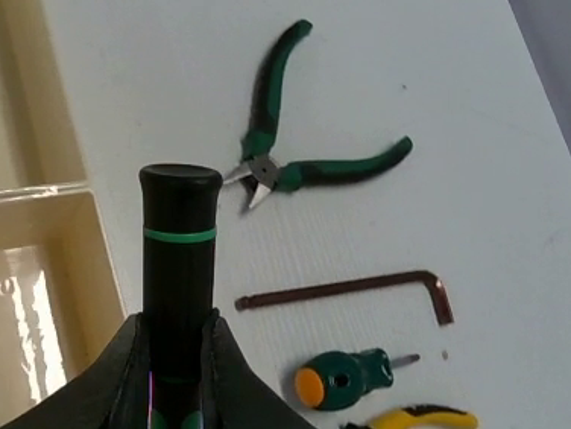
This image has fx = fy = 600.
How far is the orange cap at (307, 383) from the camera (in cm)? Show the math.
Real size ≈ 2.2 cm
Edges: (301, 370), (318, 406)
Apparent size = sqrt((318 - 301)^2 + (406 - 370)^2) = 40 px
Distance = focal length * real size / apparent size = 600 * 2.2 / 40 = 33.0 cm
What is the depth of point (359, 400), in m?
0.37
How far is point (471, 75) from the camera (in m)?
0.50
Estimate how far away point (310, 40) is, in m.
0.44
